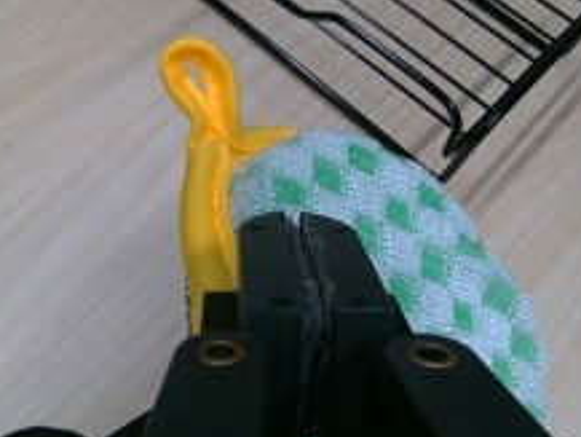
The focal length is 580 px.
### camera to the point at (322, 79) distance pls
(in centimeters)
~26.8 cm

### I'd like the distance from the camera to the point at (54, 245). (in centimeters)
~21.0 cm

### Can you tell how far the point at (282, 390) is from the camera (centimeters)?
~8.2 cm

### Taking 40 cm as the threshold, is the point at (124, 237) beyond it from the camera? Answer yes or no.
no

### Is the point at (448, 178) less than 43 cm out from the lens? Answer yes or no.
yes

